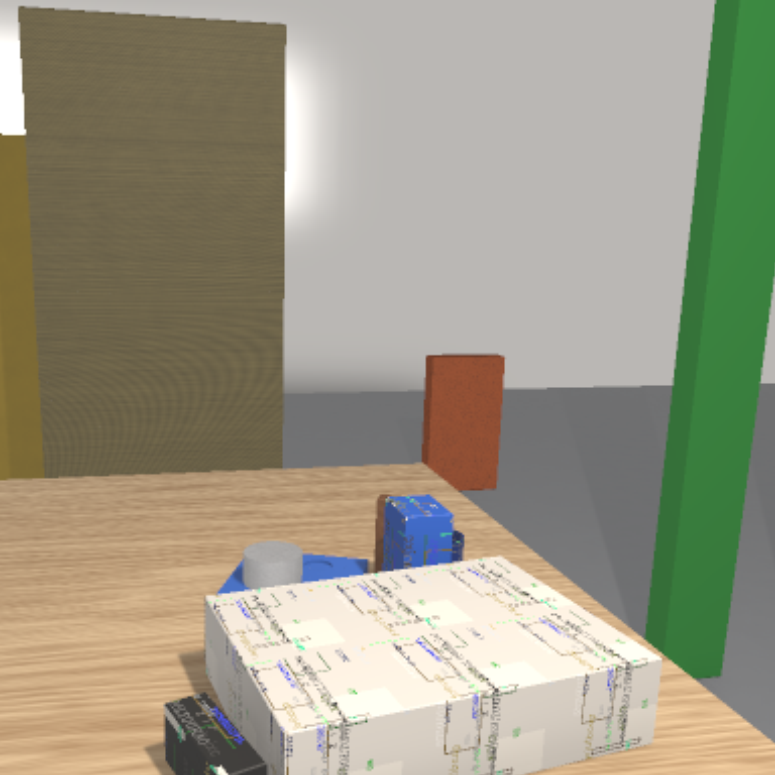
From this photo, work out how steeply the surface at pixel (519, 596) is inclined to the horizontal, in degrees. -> 0°
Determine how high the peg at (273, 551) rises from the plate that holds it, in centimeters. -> 3 centimeters
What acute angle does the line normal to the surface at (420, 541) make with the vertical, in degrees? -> 90°
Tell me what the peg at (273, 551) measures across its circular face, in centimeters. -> 5 centimeters
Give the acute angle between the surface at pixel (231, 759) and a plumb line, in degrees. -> 90°
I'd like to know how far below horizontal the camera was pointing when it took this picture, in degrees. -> 10°
